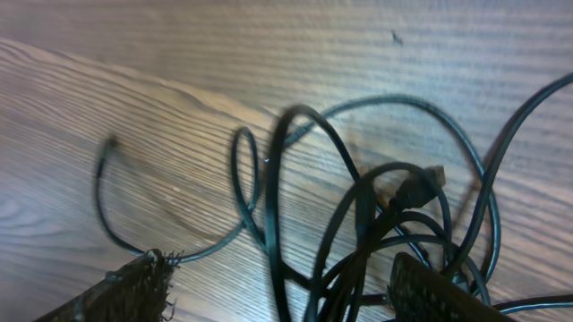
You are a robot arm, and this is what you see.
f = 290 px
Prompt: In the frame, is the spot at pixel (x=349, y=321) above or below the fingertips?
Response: below

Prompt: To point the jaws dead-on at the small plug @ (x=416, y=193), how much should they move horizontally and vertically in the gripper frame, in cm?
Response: 8.4 to the right; 2.5 down

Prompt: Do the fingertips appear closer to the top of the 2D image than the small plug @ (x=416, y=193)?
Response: no

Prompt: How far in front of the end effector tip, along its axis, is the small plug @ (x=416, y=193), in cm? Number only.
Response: 8.7

